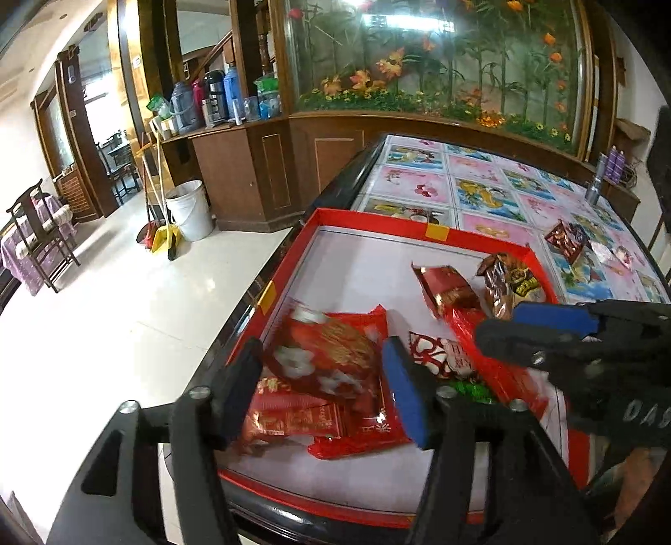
1. Is it the spot at pixel (150, 216) or the spot at pixel (336, 387) that's farther from the camera?
The spot at pixel (150, 216)
2. Is it the spot at pixel (231, 172) or the spot at pixel (471, 316) that's farther from the camera?
The spot at pixel (231, 172)
3. Is it the spot at pixel (127, 278) or the spot at pixel (433, 315) that's farther from the camera?
The spot at pixel (127, 278)
4. Determine whether the spot at pixel (338, 145) is positioned at a distance of less than 0.53 meters from the camera. Answer yes or no.
No
5. what's the real distance the spot at pixel (231, 172) to the spot at pixel (336, 387)
1.55 meters
